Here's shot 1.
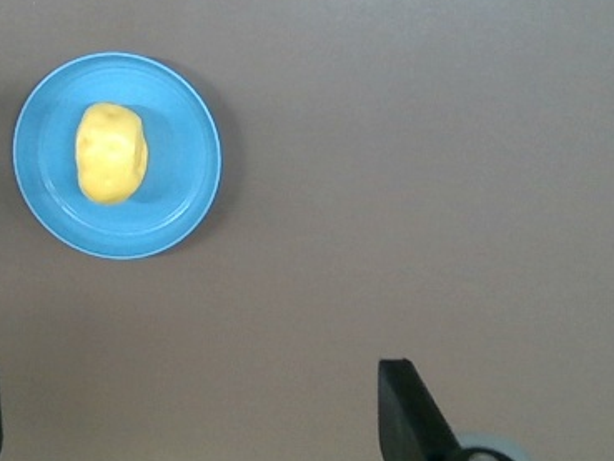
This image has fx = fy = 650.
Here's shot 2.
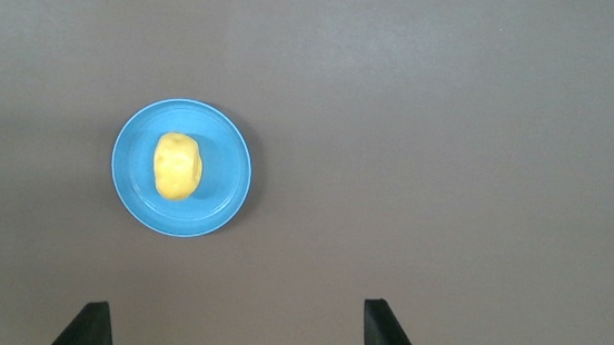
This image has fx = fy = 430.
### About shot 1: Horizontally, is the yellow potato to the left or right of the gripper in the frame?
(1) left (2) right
(1)

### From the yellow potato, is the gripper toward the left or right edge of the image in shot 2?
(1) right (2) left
(1)

